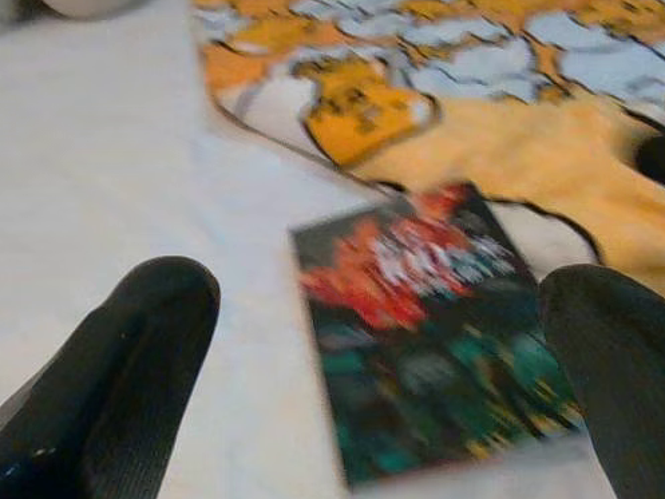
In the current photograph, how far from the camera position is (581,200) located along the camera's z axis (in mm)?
347

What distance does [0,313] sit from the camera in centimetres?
37.6

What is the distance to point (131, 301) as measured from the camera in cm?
7.7

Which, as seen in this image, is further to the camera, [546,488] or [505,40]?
[505,40]

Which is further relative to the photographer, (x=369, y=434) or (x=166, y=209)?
(x=166, y=209)

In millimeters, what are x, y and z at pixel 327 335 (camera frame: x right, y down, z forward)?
(-3, 49, 310)

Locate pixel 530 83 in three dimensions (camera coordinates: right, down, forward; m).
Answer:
(0.195, -0.163, 0.526)

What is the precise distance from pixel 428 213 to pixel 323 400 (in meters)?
0.150

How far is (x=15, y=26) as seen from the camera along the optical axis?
93.1 centimetres

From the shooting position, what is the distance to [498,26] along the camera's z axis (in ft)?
2.150

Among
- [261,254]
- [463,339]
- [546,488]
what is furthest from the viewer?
[261,254]

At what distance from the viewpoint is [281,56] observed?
0.642 meters

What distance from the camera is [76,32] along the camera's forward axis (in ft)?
2.857

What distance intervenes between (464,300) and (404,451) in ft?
0.321

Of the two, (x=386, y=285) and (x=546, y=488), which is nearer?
(x=546, y=488)

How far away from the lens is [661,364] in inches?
2.72

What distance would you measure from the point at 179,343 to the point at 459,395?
0.700 ft

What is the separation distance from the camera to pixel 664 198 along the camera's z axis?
1.051 ft

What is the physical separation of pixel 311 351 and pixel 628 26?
1.801ft

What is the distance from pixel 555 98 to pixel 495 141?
13.5cm

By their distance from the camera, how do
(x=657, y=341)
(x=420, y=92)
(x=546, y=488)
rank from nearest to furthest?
(x=657, y=341) < (x=546, y=488) < (x=420, y=92)

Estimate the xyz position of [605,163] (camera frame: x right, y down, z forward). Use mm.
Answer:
(184, -58, 361)

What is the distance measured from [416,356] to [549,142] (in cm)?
20.9
